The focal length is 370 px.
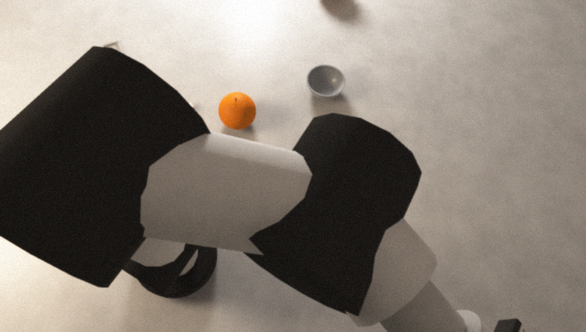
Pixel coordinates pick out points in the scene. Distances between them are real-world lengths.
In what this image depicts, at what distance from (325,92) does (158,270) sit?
480 mm

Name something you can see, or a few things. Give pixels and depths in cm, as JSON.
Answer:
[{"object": "bowl", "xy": [325, 81], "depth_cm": 77.7}]

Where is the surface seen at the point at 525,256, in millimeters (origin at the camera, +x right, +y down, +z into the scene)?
(408, 158, 644)

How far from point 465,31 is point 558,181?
0.396 meters

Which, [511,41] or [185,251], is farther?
[511,41]

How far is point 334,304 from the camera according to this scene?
25.2cm

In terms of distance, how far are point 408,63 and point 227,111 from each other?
1.388 feet

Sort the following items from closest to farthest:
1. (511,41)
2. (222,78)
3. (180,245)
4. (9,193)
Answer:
(9,193), (180,245), (222,78), (511,41)

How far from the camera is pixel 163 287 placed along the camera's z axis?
469 millimetres

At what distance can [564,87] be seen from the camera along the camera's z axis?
31.97 inches

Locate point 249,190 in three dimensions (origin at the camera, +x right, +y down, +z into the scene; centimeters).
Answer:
(-2.6, 1.4, 21.4)

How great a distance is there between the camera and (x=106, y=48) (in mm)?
207

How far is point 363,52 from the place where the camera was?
0.823 m

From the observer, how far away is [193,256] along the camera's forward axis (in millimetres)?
559

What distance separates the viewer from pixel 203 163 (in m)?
0.210

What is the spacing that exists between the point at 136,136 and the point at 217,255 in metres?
0.452

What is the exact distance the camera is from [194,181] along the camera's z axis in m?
0.205

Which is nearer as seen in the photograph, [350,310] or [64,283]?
[350,310]
